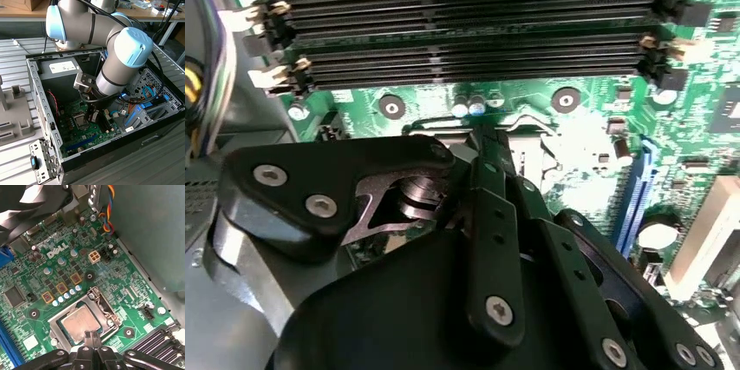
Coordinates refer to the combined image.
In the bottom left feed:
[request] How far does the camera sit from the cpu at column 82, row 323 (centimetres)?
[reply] 16.1 centimetres.
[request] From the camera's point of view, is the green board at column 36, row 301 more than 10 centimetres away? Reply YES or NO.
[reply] YES.
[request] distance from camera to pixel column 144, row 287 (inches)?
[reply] 6.9 inches.
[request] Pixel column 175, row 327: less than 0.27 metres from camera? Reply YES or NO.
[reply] YES.
